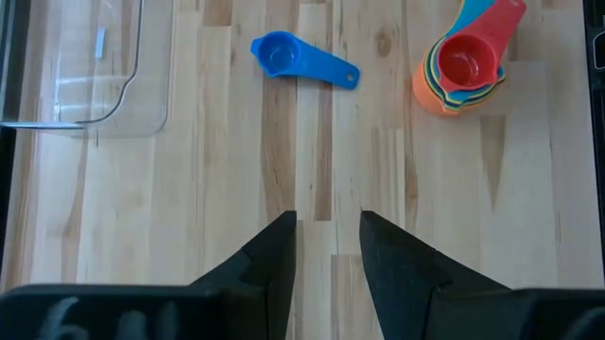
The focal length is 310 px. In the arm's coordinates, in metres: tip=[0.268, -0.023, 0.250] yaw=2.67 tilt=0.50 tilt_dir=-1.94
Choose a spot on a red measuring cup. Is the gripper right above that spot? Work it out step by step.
Red measuring cup: pixel (471, 51)
Where the gripper would land: (326, 219)
Gap right in the image ~ 0.158 m
Gap up in the image ~ 0.179 m
Image right, in the arm's axes = (cos(yaw), sin(yaw)) = (cos(2.67), sin(2.67)) = (-0.891, 0.454)
Image up, in the arm's axes = (-sin(yaw), cos(yaw)) = (-0.454, -0.891)
Move = gap right * image right + gap up * image up = 0.158 * (-0.891, 0.454) + 0.179 * (-0.454, -0.891) = (-0.222, -0.088) m
New position = tip + move = (0.268, -0.023) + (-0.222, -0.088) = (0.046, -0.111) m
Length of the move = sqrt((-0.222)**2 + (-0.088)**2) = 0.239 m
Lined up (within 0.02 m)? 0.239 >= 0.02, so no
